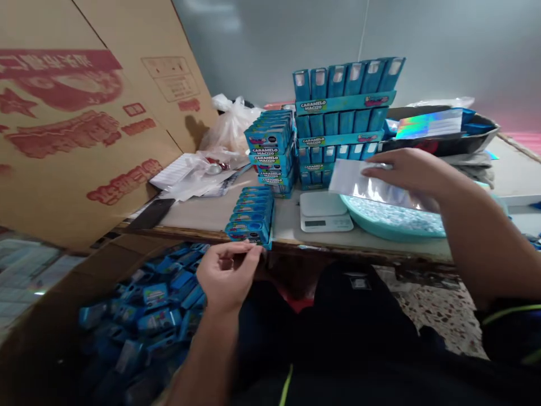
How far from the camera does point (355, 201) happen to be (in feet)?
1.44

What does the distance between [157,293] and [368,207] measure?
0.85 meters

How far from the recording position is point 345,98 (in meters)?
0.38

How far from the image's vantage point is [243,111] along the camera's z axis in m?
0.79

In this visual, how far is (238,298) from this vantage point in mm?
251

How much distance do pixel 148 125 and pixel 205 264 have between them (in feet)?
2.28

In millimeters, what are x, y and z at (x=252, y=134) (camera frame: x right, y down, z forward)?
(-38, -190, 376)

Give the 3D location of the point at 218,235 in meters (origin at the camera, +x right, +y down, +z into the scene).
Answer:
(-0.142, 0.118, 0.511)

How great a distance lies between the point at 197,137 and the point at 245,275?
2.861ft

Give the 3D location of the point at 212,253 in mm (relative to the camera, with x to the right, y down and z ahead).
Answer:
(-77, 90, 251)

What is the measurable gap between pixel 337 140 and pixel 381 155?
224 millimetres

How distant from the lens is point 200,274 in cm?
24.8

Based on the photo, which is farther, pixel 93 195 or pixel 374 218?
pixel 93 195

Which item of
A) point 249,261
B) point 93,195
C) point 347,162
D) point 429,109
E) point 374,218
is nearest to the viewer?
point 249,261

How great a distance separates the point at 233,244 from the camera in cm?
26.0

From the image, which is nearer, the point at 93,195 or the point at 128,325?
the point at 93,195

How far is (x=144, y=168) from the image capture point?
2.185ft

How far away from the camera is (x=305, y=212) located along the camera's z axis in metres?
0.49

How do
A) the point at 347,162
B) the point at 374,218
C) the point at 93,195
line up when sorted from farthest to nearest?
1. the point at 93,195
2. the point at 374,218
3. the point at 347,162

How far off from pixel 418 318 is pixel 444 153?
0.99 metres

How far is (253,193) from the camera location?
1.627 feet

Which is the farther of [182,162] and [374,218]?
[182,162]

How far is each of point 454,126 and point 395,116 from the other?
9.31 inches
